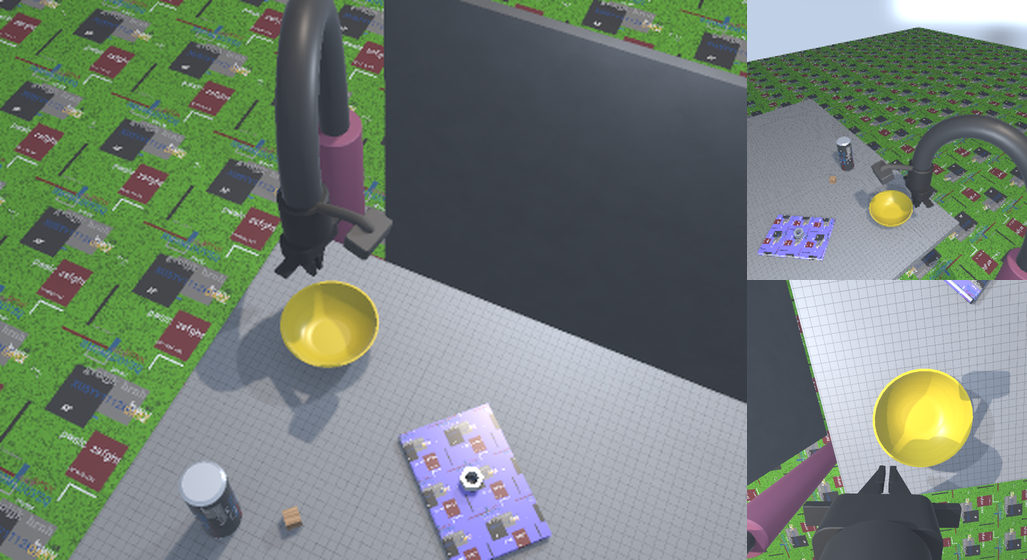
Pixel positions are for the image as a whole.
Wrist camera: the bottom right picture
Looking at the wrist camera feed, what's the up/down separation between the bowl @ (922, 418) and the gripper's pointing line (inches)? up: 2.1
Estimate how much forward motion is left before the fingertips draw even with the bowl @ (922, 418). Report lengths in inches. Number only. 2.6
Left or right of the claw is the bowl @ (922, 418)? right
